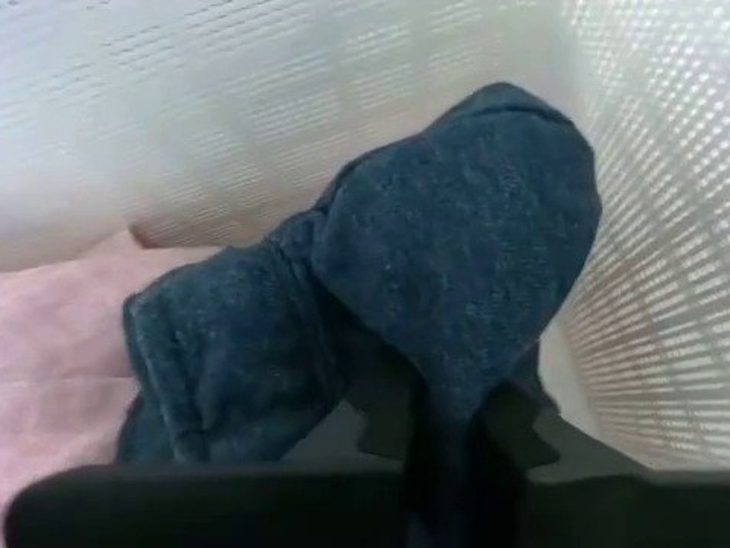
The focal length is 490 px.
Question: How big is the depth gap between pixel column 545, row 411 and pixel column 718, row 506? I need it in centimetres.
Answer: 3.7

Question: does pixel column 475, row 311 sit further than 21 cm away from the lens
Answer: nope

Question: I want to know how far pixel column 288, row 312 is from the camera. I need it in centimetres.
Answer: 11.2

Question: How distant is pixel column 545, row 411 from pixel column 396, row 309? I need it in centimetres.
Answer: 3.3

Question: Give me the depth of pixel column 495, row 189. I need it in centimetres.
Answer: 9.3

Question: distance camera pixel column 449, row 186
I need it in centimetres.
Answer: 9.4

